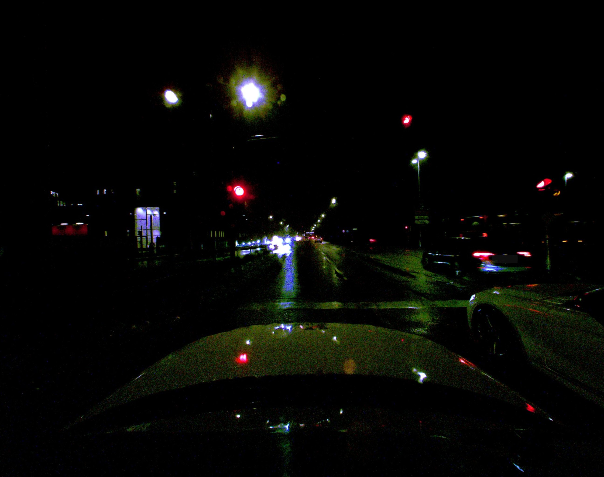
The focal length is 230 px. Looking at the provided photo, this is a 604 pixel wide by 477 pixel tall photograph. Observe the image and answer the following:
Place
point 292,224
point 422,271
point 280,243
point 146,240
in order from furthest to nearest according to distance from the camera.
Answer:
1. point 280,243
2. point 292,224
3. point 146,240
4. point 422,271

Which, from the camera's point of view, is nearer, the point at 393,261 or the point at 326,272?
the point at 326,272

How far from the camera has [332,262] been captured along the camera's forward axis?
13.6 metres

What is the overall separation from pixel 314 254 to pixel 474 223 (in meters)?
14.6

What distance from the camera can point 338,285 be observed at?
7.26 m

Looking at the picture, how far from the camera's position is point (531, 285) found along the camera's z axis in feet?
8.74

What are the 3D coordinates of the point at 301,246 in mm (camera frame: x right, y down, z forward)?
(-921, 1665, 42315)

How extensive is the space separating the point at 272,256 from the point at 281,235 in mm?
26852

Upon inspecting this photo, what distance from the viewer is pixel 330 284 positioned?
7317 mm

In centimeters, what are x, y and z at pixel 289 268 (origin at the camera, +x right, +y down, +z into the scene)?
(-85, 155, 1118)

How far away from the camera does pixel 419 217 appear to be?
25.6 m

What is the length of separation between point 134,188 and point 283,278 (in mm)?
47313

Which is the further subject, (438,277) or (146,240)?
(146,240)

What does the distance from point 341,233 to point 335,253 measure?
33.0 meters

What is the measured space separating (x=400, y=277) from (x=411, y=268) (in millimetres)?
2531

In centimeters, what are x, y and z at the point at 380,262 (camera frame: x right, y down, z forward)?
(431, 147, 1311)

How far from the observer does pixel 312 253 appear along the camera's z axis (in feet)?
70.3

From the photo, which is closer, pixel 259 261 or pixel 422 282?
pixel 422 282

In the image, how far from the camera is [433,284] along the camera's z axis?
23.5 feet

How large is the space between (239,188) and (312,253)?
40.5 ft

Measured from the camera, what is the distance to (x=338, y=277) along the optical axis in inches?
338

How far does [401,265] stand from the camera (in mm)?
11710

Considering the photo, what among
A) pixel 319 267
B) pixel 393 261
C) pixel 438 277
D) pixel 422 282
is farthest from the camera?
pixel 393 261
